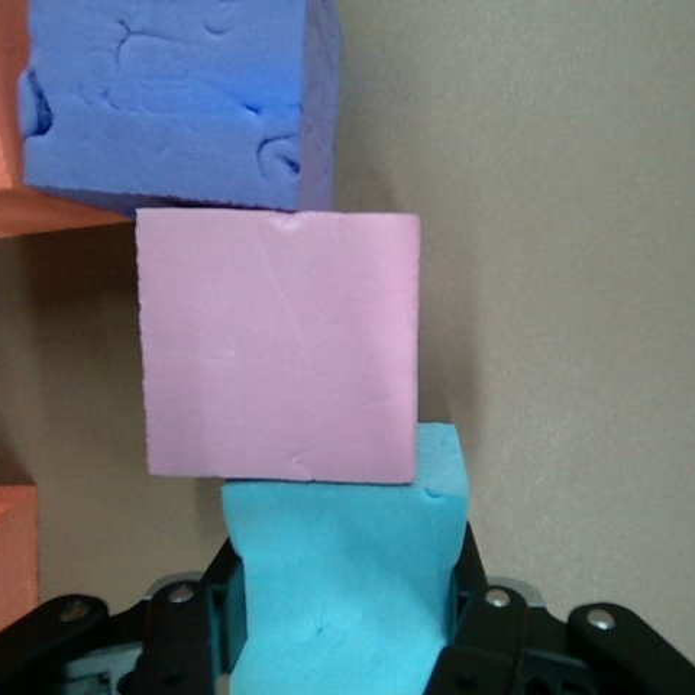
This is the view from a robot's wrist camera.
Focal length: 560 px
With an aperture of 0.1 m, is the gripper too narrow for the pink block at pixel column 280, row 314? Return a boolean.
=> false
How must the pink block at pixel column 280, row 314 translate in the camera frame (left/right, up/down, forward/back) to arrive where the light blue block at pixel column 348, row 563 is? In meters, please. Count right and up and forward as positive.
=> [0.013, -0.055, 0.009]
